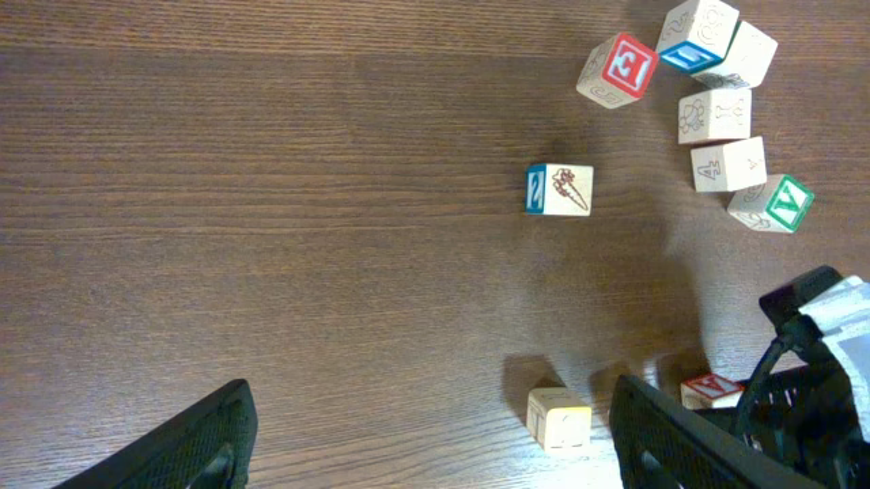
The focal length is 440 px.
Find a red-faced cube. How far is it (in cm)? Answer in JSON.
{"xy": [708, 391], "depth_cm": 30.8}
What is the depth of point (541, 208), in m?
0.264
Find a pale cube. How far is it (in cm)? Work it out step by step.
Position in the image: (729, 167)
Endpoints: (725, 144), (733, 189)
Apparent span = sqrt((733 - 725)^2 + (189 - 144)^2) = 46 px
Real span: about 3.0 cm
Distance from the camera = focal length * real span / apparent span = 440 * 3.0 / 46 = 28.7 cm
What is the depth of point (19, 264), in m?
0.239
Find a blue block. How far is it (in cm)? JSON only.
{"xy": [687, 56], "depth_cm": 28.1}
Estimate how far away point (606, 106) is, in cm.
29.2
